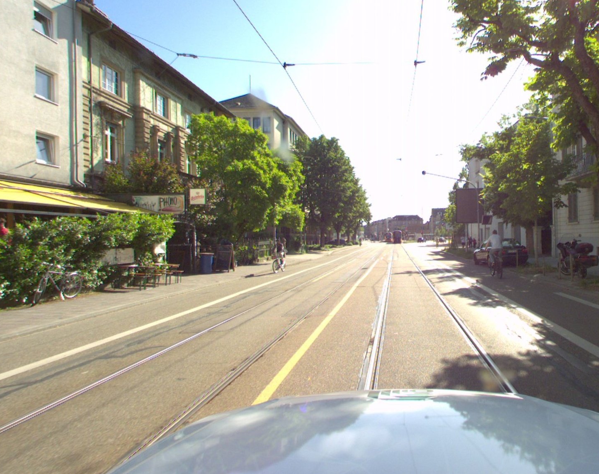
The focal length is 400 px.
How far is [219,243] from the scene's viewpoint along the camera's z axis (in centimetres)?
2313

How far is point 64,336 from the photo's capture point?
8.41 m

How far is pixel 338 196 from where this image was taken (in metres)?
55.2

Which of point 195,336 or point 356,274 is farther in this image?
point 356,274

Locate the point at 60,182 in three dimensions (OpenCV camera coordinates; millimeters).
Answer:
(-10662, -2534, 22100)

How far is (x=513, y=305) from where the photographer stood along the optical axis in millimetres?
7796

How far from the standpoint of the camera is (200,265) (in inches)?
862

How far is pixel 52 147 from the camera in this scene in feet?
72.1

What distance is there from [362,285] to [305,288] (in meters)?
1.76

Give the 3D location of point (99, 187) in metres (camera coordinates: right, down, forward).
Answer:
(-9.59, -2.45, 23.35)

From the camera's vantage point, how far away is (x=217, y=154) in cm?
3225

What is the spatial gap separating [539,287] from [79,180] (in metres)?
21.8

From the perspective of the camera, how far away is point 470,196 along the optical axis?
33467 millimetres

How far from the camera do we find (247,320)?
8130mm

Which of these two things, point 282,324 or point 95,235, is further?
point 95,235

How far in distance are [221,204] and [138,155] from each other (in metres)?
5.21

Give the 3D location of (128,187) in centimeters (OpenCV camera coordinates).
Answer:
(-809, -244, 2278)

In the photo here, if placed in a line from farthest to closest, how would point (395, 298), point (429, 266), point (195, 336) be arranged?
point (429, 266), point (395, 298), point (195, 336)

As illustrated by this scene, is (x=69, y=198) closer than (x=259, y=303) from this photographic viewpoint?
No

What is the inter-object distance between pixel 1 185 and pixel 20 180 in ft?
7.52

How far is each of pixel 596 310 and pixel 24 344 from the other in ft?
34.3

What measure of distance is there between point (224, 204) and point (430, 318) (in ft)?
65.5

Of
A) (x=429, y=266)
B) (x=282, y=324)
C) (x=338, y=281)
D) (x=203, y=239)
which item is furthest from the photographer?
(x=203, y=239)
